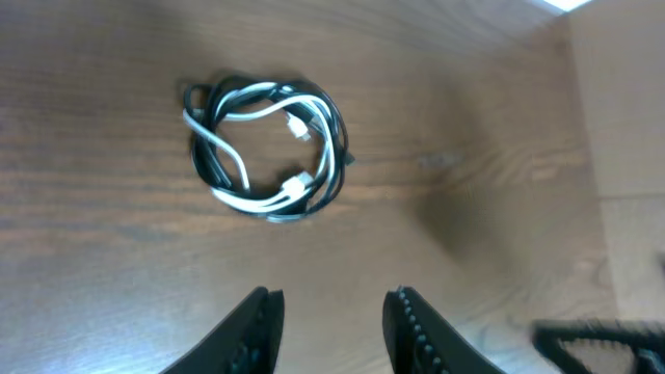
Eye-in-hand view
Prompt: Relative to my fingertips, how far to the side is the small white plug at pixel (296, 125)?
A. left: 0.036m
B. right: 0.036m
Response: A

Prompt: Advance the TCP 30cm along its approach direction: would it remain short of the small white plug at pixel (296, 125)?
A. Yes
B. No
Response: B

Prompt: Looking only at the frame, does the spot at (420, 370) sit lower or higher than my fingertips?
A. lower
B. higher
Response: A

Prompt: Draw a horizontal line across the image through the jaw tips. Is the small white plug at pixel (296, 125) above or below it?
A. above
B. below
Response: A

